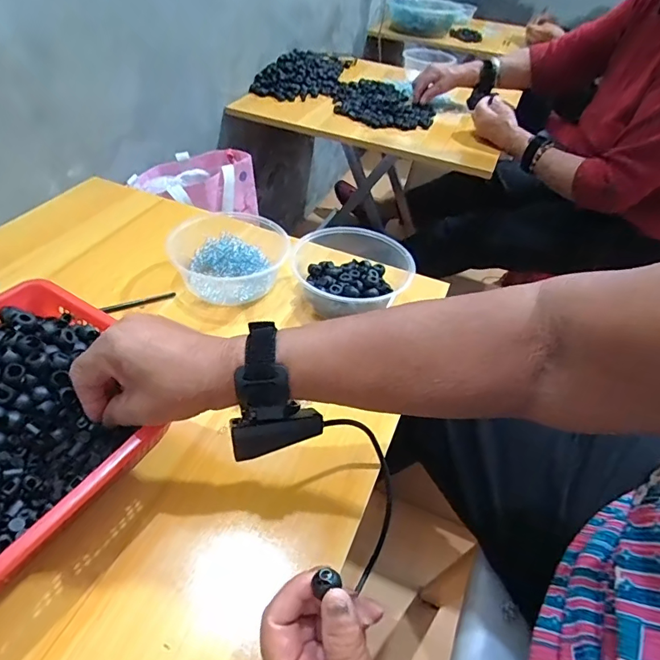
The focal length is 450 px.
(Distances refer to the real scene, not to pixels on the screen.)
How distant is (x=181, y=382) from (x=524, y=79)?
1.135 metres

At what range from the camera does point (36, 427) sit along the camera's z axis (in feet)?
1.079

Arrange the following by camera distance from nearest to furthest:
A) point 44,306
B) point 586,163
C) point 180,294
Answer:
point 44,306 < point 180,294 < point 586,163

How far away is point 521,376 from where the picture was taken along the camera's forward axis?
0.280 meters

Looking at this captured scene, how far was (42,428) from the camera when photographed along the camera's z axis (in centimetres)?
32.9

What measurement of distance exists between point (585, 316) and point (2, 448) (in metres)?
0.391

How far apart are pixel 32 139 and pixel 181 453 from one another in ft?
1.788

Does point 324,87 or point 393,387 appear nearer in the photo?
point 393,387

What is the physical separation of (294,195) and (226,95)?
554 millimetres

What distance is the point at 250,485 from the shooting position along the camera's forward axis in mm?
371

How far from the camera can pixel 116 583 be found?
0.306 meters

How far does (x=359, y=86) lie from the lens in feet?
3.686

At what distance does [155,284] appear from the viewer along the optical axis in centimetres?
55.7

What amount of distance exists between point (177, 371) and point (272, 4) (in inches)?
44.44

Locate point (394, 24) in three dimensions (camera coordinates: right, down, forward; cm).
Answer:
(21.7, -104.3, 163.1)

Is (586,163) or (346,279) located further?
(586,163)

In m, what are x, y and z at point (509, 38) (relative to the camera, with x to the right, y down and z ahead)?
(0.639, -1.039, 1.719)

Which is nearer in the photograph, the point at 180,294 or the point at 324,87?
the point at 180,294

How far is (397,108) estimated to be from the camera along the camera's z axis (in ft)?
3.463

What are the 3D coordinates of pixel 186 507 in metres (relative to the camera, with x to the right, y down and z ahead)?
(-0.117, 0.146, 0.353)

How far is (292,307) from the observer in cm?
54.7

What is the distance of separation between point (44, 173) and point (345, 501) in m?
0.656

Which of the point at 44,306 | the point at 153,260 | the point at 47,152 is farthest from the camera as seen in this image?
the point at 47,152
